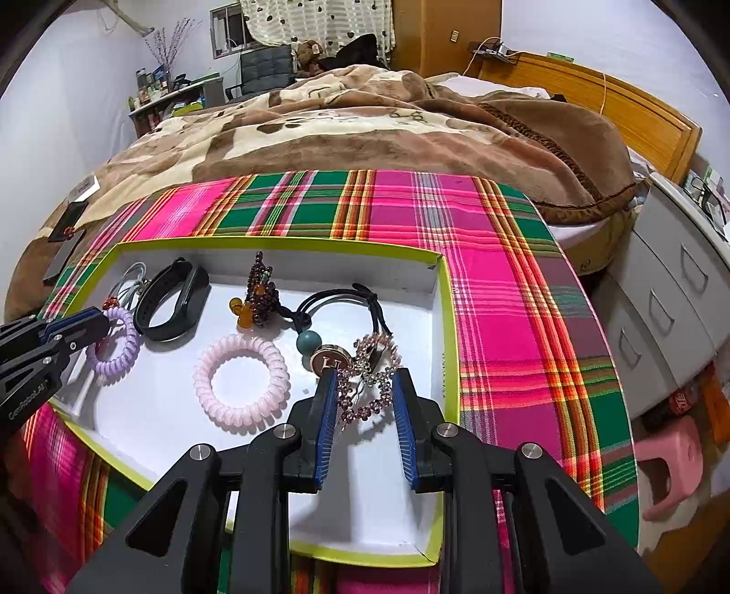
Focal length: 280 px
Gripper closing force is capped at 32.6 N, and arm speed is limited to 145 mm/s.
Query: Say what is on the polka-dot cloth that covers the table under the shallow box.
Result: The cloth under the box is plaid rather than polka-dot, and the box on it holds bands and trinkets.
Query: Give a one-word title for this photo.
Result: Accessories
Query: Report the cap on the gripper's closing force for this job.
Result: The gripper's closing force is capped at 32.6 N.
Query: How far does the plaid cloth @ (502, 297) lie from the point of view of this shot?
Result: ~176 mm.
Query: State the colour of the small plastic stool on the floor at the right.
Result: The small plastic stool is pink.
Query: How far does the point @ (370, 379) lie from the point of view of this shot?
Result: ~131 mm.
